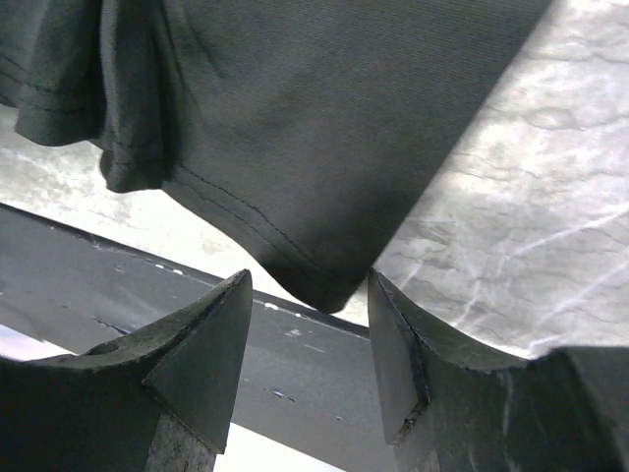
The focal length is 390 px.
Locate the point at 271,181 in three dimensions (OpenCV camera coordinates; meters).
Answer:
(-0.019, -0.019, 0.143)

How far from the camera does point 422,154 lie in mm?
117

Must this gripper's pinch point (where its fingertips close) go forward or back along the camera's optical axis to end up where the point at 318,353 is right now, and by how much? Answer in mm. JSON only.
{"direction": "forward", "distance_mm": 34}

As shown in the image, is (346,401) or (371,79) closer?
(371,79)

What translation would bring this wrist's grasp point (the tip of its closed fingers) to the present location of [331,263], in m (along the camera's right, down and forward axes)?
(0.009, -0.007, 0.001)

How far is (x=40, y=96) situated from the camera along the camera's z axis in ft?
0.399

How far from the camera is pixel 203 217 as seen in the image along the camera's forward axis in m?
0.163

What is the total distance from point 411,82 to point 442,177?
30mm

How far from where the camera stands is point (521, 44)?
9.3 centimetres

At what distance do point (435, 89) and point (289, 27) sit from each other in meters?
0.046

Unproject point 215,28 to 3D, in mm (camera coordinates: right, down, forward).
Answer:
(-33, -64, 119)

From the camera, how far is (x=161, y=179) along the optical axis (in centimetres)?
14.8

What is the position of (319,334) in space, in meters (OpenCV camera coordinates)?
(-0.001, 0.046, 0.177)

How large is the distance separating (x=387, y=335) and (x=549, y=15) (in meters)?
0.087

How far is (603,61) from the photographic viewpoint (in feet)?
0.294

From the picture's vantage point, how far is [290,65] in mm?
118

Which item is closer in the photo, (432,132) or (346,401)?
(432,132)

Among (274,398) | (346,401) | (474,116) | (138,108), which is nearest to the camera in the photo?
(474,116)

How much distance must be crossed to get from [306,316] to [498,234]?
91 mm

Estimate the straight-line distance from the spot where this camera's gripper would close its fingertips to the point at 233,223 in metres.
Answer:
0.040

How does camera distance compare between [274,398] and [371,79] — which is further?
[274,398]

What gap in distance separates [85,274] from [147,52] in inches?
6.14

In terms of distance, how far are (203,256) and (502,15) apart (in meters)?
0.147

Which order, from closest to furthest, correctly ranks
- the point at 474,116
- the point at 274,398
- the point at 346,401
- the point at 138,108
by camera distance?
the point at 474,116, the point at 138,108, the point at 346,401, the point at 274,398

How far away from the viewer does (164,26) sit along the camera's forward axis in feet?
0.395

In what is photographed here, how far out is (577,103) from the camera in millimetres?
96

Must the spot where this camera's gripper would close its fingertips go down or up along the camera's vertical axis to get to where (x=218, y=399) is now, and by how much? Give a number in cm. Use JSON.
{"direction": "down", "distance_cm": 2.7}
